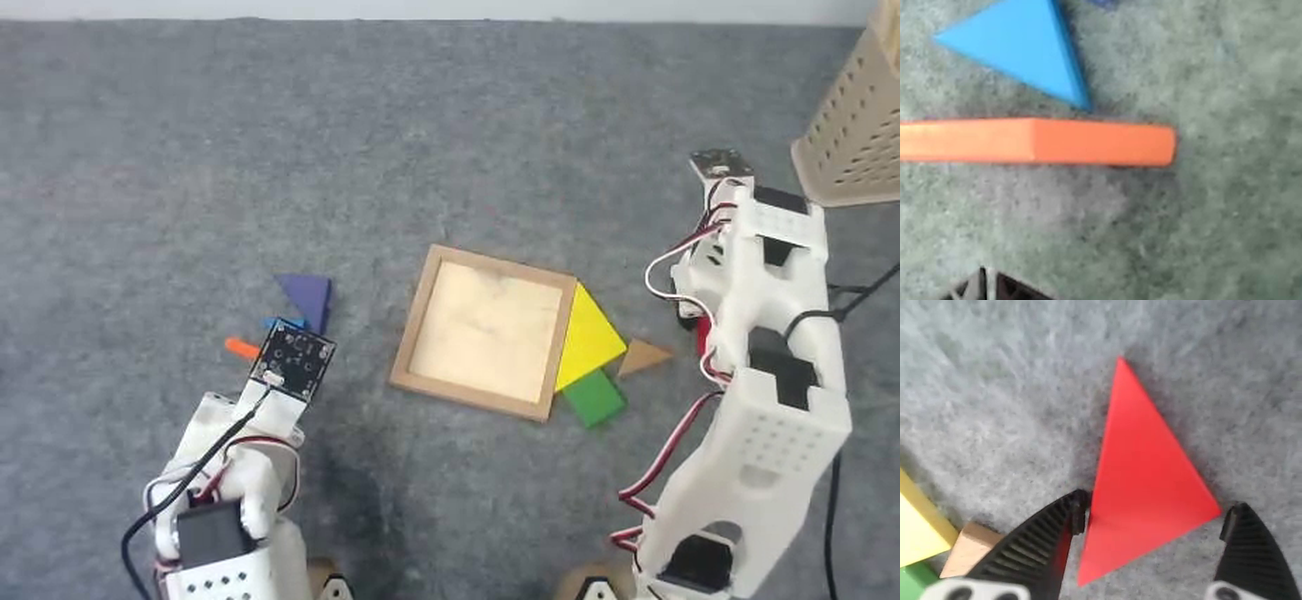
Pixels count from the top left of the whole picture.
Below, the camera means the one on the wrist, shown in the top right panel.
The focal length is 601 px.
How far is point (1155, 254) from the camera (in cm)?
15.9
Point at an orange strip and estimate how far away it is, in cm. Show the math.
Position in the image: (1018, 143)
Edge pixels: (1017, 163), (1018, 117)
Span in pixels = sqrt((1018 - 1017)^2 + (163 - 117)^2) = 46 px
True span ≈ 1.0 cm
Distance = focal length * true span / span in pixels = 601 * 1.0 / 46 = 13.1 cm
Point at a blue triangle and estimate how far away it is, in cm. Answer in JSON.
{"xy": [1018, 39], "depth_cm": 16.6}
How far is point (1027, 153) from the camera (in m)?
0.137
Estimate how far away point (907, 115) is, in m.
0.189
